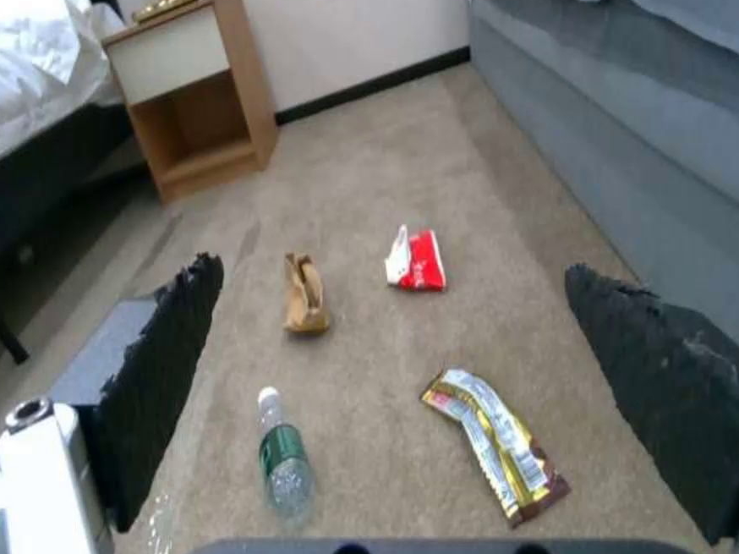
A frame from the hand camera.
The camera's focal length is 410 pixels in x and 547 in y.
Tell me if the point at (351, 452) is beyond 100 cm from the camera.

No.

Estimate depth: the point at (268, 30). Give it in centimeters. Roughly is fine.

Approx. 163 cm.

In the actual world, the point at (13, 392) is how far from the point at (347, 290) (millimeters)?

Approx. 771 mm.

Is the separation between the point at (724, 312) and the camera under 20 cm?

No.

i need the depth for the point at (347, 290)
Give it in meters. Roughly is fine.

Approx. 0.83 m.

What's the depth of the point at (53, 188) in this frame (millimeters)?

Approx. 1117 mm.

